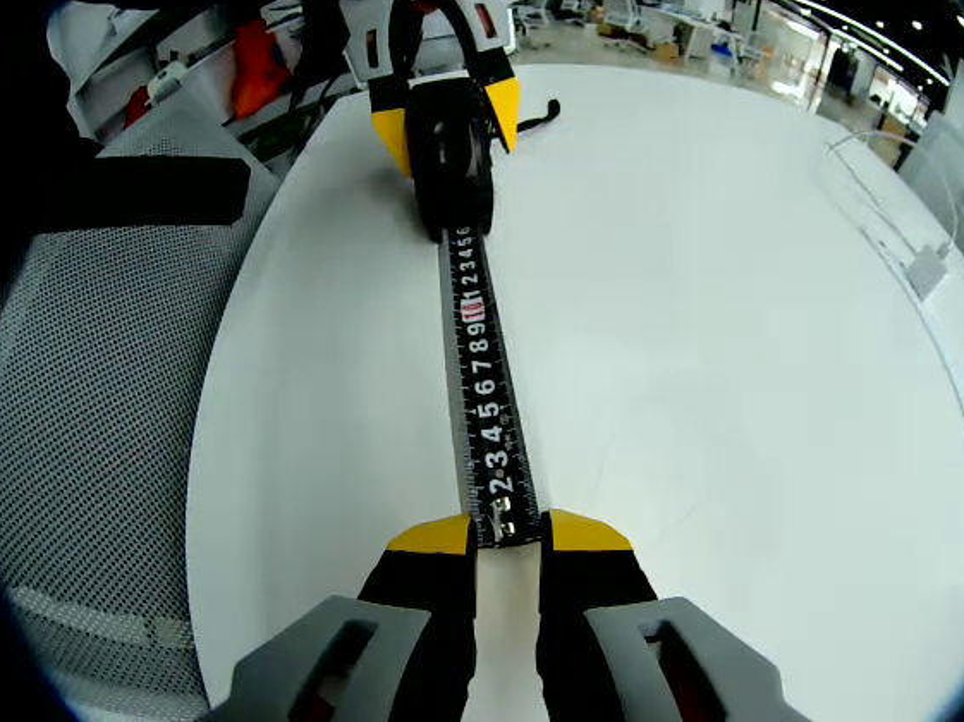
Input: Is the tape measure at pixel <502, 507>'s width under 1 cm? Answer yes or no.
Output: no
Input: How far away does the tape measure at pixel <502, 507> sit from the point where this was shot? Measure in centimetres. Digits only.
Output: 11.7
